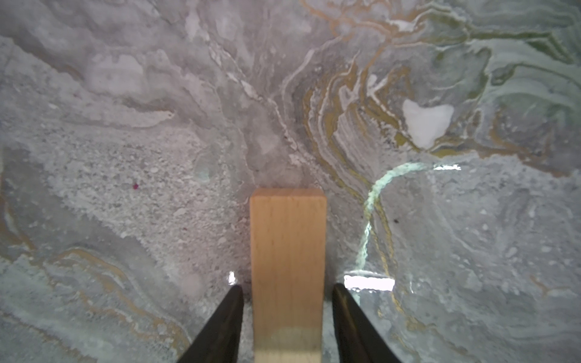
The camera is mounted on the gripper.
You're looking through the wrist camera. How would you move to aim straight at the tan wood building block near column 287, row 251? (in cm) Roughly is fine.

left by 0, up by 3

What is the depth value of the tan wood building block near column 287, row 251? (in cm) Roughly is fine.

8

